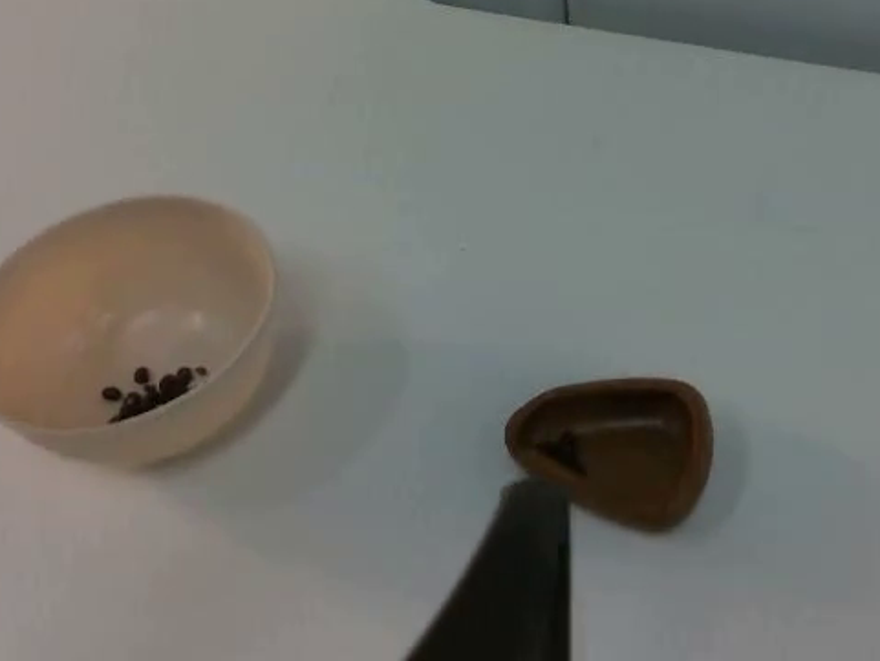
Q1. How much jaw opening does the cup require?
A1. roughly 9.1 centimeters

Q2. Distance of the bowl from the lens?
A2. roughly 57.4 centimeters

